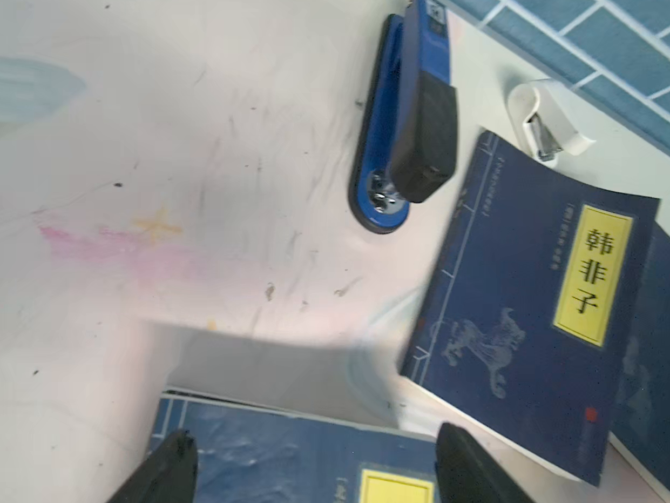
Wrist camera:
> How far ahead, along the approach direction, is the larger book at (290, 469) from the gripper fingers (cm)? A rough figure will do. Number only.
3
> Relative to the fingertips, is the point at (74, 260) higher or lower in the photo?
higher
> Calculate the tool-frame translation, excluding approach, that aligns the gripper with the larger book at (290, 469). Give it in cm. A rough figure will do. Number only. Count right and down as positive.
-1, 6
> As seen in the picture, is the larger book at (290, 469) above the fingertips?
no
